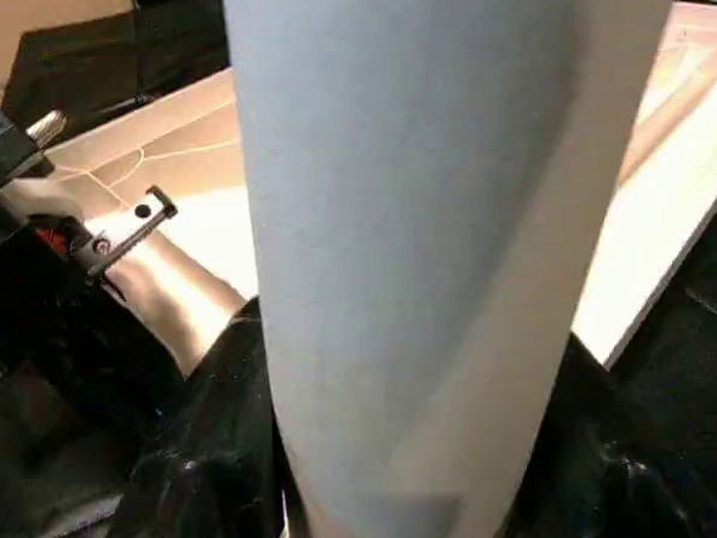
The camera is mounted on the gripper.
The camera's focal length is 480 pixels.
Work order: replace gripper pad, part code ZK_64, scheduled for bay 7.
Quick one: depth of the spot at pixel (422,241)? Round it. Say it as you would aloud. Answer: Two inches
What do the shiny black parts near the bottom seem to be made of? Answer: They look like they're made of glossy black plastic.
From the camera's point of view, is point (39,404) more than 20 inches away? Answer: No
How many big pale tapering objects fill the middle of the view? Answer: There is one big pale tapering object in the middle.
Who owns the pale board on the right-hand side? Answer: The photo can't tell me that.
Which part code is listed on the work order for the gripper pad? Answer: ZK_64
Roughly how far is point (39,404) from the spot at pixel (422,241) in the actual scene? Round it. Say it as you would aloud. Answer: Nine inches
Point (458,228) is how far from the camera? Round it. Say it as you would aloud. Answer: Two inches
